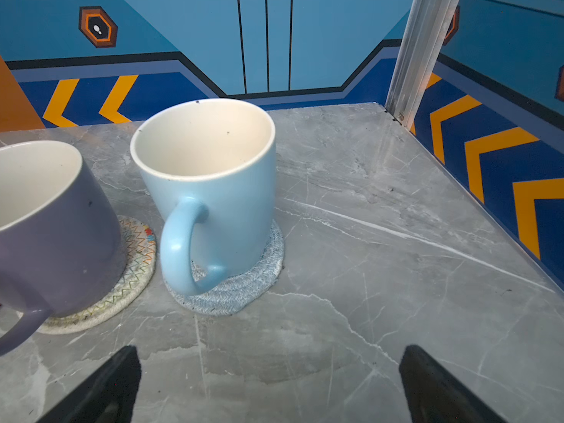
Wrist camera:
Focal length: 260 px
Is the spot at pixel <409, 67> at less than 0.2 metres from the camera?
No

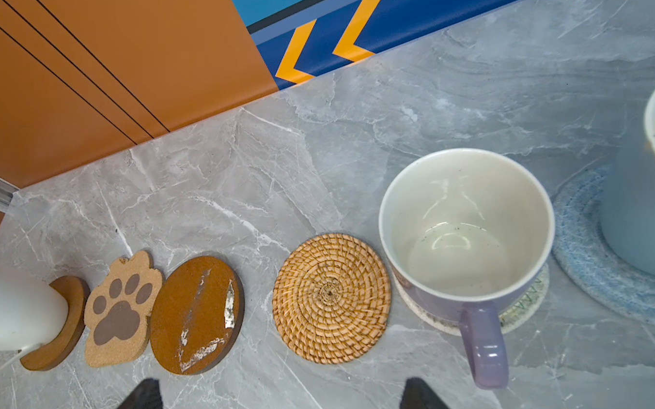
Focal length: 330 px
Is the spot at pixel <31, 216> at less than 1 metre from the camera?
Yes

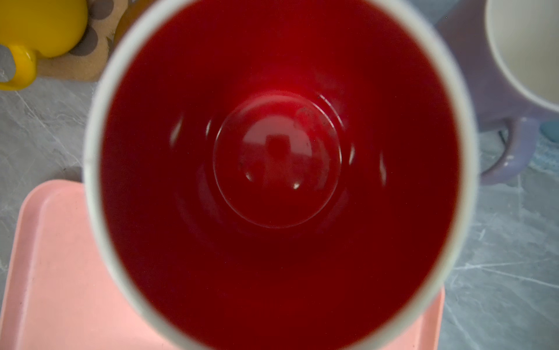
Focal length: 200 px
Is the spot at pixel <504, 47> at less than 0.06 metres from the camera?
No

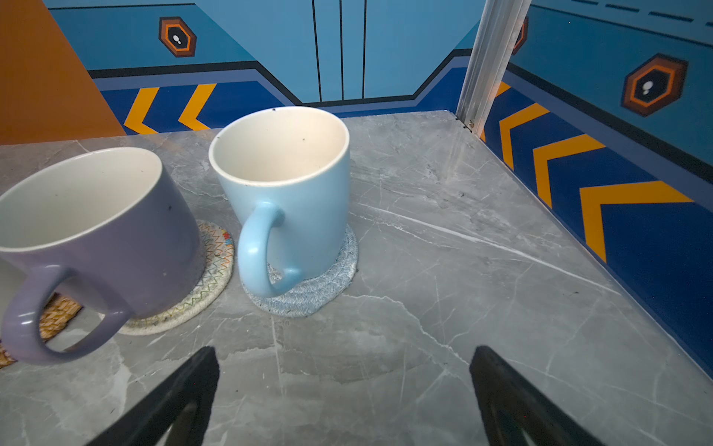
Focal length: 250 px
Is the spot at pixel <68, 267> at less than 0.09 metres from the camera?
No

